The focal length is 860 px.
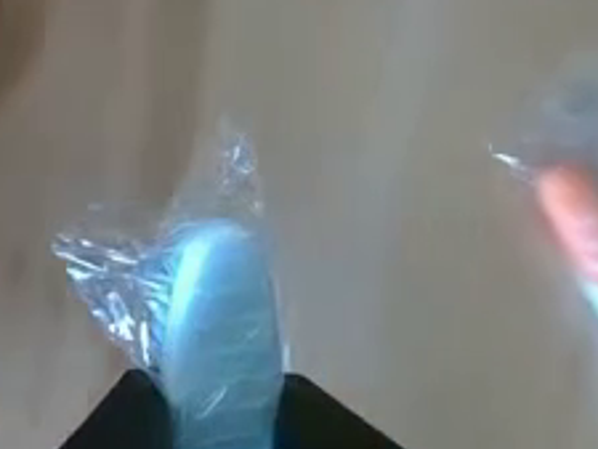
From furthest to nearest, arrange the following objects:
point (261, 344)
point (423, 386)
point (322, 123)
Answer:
point (423, 386) → point (322, 123) → point (261, 344)

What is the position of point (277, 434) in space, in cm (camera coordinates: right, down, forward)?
(-0.2, 2.2, 9.1)

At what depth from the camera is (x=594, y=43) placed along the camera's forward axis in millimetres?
150

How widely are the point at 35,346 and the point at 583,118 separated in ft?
0.315

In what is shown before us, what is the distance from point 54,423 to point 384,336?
56 millimetres

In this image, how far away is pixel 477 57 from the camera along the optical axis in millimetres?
140

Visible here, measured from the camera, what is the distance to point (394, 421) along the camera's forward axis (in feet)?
0.495

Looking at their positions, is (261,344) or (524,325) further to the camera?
(524,325)

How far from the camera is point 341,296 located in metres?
0.140

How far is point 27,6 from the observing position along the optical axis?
107 mm

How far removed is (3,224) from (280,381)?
0.138ft

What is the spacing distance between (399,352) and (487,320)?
0.68 inches

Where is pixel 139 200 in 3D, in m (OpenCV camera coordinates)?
(-0.023, -0.003, 0.120)

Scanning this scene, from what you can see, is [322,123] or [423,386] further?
[423,386]

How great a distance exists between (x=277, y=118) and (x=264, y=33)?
0.012 meters

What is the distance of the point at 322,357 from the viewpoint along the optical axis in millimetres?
141

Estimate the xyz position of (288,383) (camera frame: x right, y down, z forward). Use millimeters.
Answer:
(-2, 19, 103)

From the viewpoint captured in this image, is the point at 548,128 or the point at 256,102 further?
the point at 548,128

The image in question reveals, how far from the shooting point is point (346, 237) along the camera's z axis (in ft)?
0.451

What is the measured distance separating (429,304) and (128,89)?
0.063 m

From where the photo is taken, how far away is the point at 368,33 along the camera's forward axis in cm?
13.1

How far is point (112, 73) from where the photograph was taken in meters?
0.114

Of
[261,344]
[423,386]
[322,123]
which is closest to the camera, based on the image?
[261,344]
